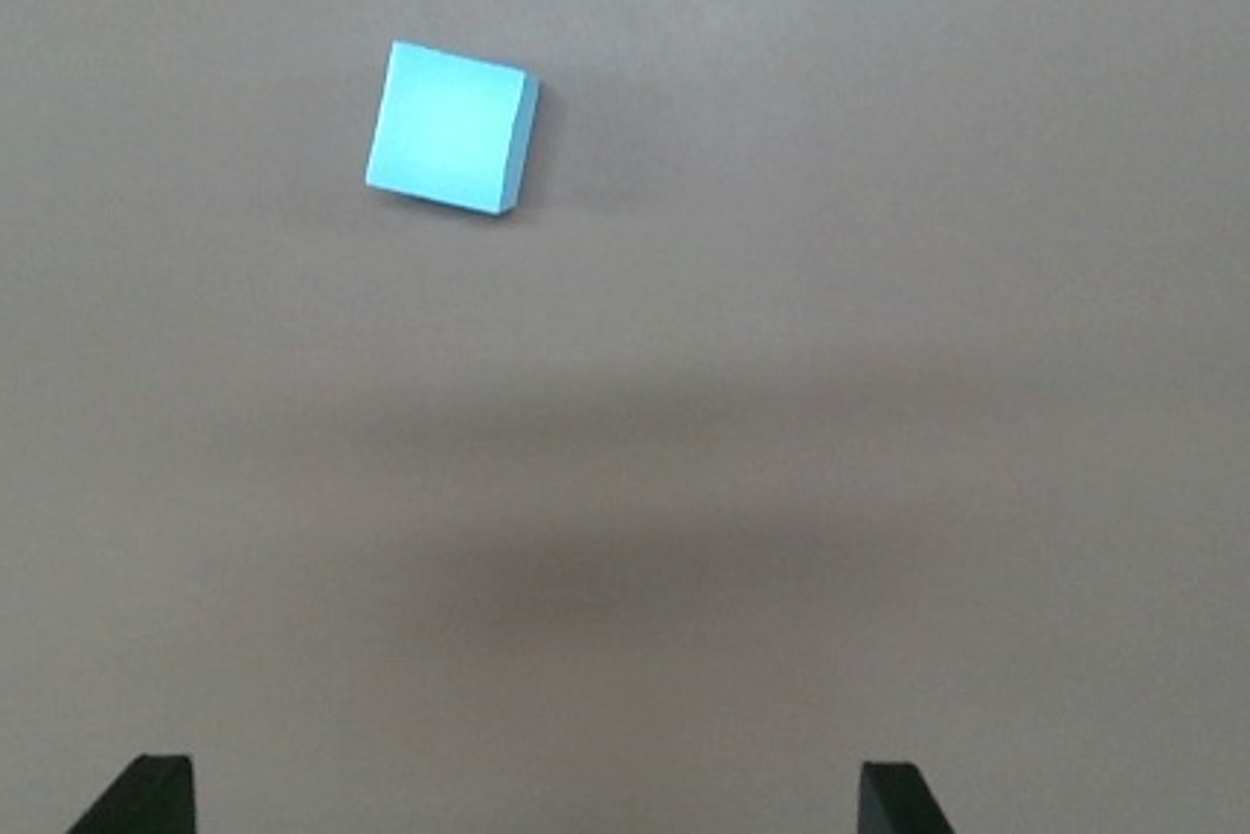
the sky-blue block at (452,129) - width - 65 millimetres
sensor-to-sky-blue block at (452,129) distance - 485 millimetres
